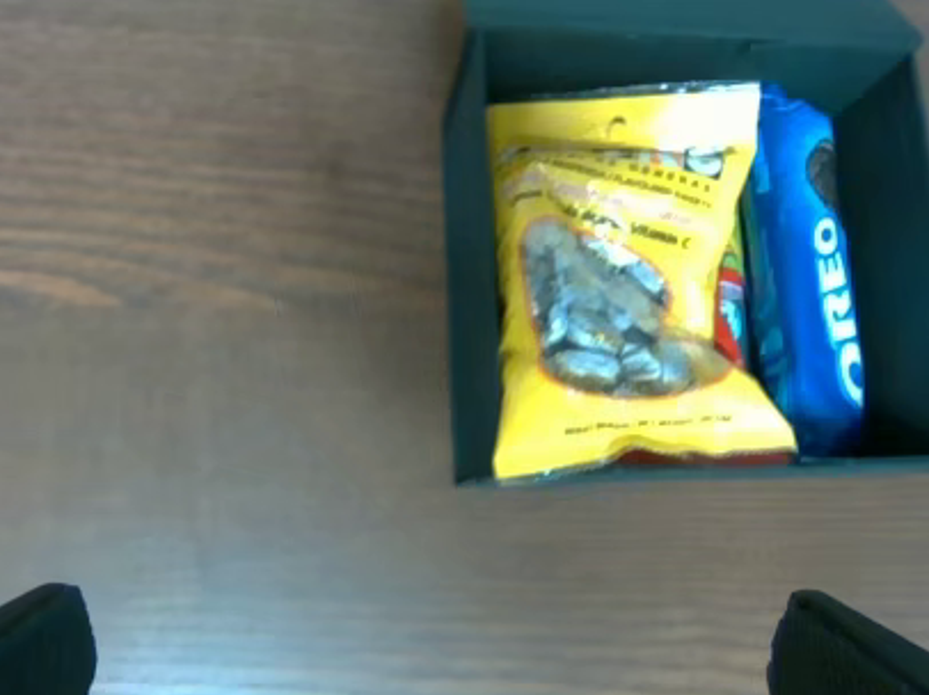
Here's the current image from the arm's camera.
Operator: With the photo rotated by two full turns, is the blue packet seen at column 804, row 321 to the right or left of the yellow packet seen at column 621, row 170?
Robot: right
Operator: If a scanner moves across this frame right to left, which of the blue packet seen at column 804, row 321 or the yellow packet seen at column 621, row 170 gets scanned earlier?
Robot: the blue packet
